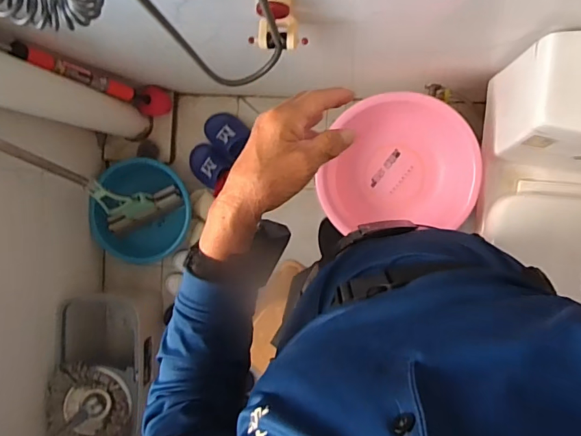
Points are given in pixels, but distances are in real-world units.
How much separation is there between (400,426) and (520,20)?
110.1 centimetres

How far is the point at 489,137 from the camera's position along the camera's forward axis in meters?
1.05

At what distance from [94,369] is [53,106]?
0.78 meters

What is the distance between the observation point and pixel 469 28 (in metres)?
1.11

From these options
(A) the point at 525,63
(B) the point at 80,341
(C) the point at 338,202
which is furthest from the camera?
(B) the point at 80,341

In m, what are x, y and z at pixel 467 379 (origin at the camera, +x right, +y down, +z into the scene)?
(0.092, 0.084, 0.231)

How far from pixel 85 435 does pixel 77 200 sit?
70.0 cm

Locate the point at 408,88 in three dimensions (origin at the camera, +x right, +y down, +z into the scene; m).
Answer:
(0.338, -0.372, 1.272)

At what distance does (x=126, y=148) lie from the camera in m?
1.61

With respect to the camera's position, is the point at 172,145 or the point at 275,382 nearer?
the point at 275,382

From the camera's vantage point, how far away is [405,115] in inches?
42.94

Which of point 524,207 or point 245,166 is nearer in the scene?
point 245,166

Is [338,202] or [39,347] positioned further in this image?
[39,347]

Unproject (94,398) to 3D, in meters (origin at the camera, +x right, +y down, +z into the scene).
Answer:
(-0.587, 0.542, 1.332)

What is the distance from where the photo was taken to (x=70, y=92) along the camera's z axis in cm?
118.3

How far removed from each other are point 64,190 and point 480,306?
1.30 m

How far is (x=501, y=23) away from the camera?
1.06 m

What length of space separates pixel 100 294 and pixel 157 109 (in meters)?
0.68

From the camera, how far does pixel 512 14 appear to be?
40.83 inches

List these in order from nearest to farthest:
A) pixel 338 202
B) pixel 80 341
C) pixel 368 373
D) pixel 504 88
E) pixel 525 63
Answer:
pixel 368 373, pixel 525 63, pixel 504 88, pixel 338 202, pixel 80 341

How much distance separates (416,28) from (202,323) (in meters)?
1.04

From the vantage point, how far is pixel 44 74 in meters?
1.09

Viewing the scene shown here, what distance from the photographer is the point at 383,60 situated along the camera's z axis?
1240mm
